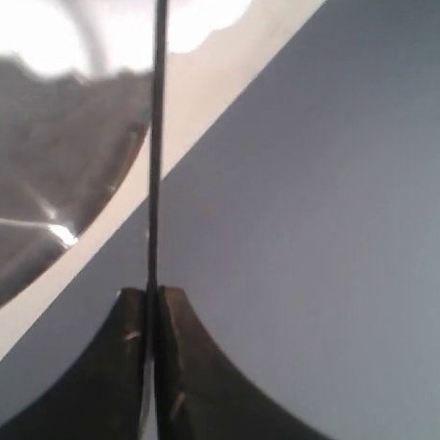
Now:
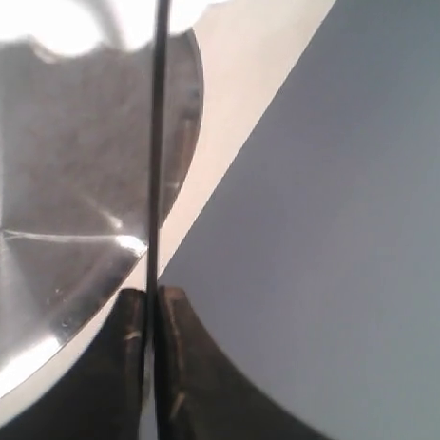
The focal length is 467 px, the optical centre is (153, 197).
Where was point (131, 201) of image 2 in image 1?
[68, 196]
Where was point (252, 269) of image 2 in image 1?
[168, 276]
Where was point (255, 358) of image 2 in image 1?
hidden
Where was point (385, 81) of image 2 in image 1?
[313, 127]
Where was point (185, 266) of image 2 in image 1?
[106, 264]
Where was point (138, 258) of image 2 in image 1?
[65, 250]
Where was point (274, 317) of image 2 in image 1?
hidden
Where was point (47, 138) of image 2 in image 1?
[0, 127]
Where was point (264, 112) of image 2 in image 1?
[205, 134]
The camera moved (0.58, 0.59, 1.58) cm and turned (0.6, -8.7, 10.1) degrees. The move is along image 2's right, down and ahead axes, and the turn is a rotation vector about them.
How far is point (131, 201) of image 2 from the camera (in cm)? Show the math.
In image 1: (68, 196)
Lens distortion: small
Without the rotation = (68, 196) rotated by (-0.6, 8.7, -10.1) degrees = (141, 209)
Shift in x = 141 - 131 = 10 px
Pixels from centre = 141 - 153 = -12 px
Depth = (focal length · move right - pixels from centre · move ahead) / shift = (467 · 0.58 - (-12) · 1.58) / 10 = (270.86 - (-18.96)) / 10 = 289.82 / 10 = 29.0 cm
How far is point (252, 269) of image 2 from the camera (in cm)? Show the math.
In image 1: (168, 276)
Lens distortion: small
Without the rotation = (168, 276) rotated by (-0.6, 8.7, -10.1) degrees = (254, 272)
Shift in y = 272 - 269 = 3 px, too small to triangulate
Estimated depth ≈ 44.5 cm
